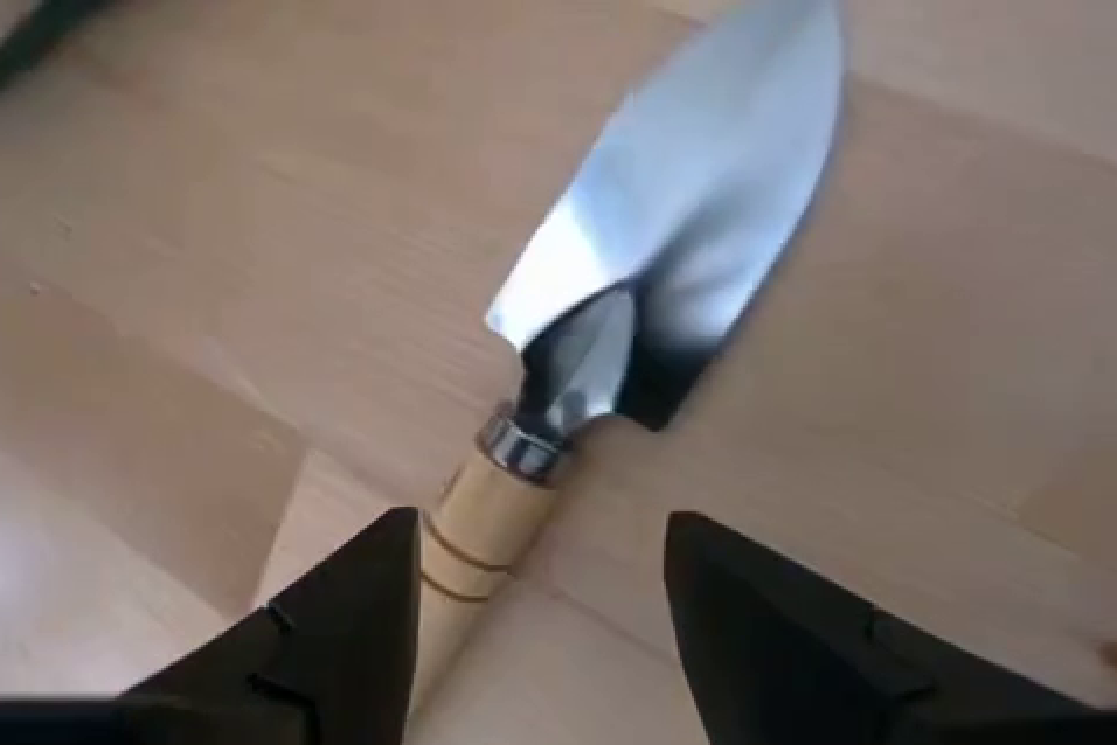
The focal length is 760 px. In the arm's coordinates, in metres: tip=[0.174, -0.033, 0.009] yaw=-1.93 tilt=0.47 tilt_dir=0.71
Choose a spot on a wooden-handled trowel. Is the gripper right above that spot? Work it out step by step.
Wooden-handled trowel: at (660, 223)
Going straight down, the gripper lands at: (604, 509)
Offset right in the picture: about 0.009 m
Offset up in the picture: about 0.047 m
Picture right, in the arm's axes = (cos(yaw), sin(yaw)) = (cos(-1.93), sin(-1.93)) = (-0.352, -0.936)
Picture up, in the arm's axes = (-sin(yaw), cos(yaw)) = (0.936, -0.352)
Move = offset right * picture right + offset up * picture up = 0.009 * (-0.352, -0.936) + 0.047 * (0.936, -0.352) = (0.041, -0.025) m
Goal = tip + move = (0.174, -0.033) + (0.041, -0.025) = (0.215, -0.058) m
Distance to move = sqrt(0.041^2 + (-0.025)^2) = 0.048 m
Lined up (within 0.02 m)? 0.048 >= 0.02, so no
